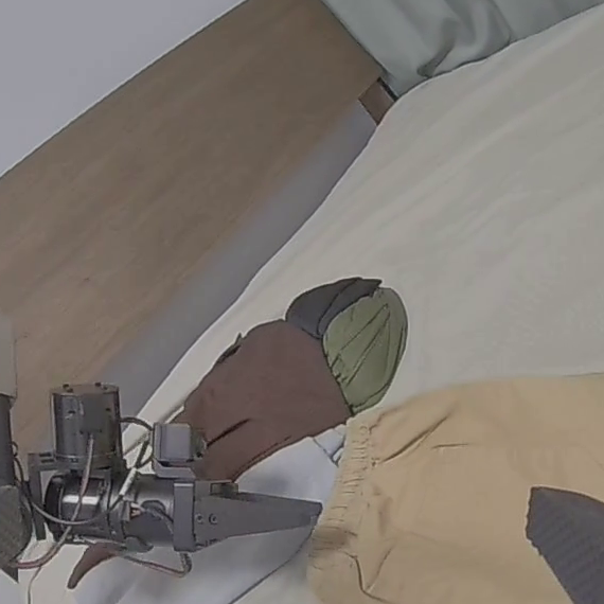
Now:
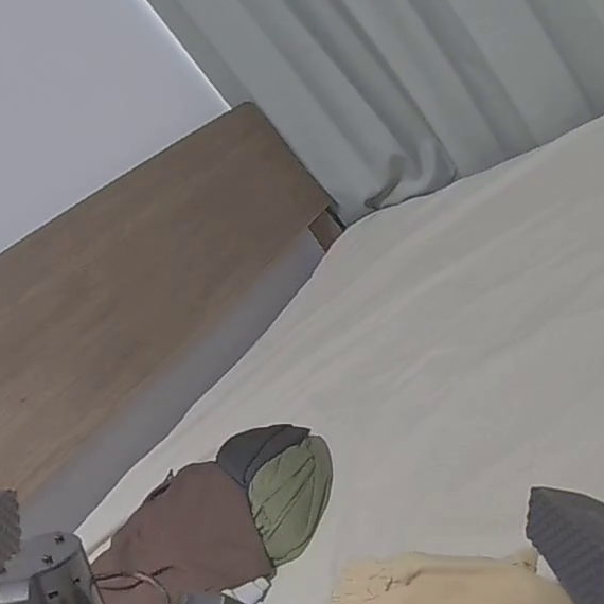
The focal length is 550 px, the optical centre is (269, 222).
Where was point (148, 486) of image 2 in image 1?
[218, 350]
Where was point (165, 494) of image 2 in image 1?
[236, 355]
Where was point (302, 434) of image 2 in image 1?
[373, 286]
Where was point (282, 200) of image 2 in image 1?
[333, 70]
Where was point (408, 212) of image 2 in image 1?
[462, 77]
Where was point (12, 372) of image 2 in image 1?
[74, 253]
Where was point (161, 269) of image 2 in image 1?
[215, 144]
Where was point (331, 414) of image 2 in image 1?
[400, 267]
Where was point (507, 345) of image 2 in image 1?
[580, 187]
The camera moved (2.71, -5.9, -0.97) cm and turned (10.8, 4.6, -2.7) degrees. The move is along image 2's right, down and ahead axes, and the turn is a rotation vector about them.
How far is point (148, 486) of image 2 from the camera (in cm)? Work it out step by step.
Match in image 1: (218, 350)
Lens distortion: too large to triangulate
Estimated depth ≈ 85.6 cm
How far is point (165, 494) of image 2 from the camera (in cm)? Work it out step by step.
Match in image 1: (236, 355)
Lens distortion: too large to triangulate
Estimated depth ≈ 69.9 cm
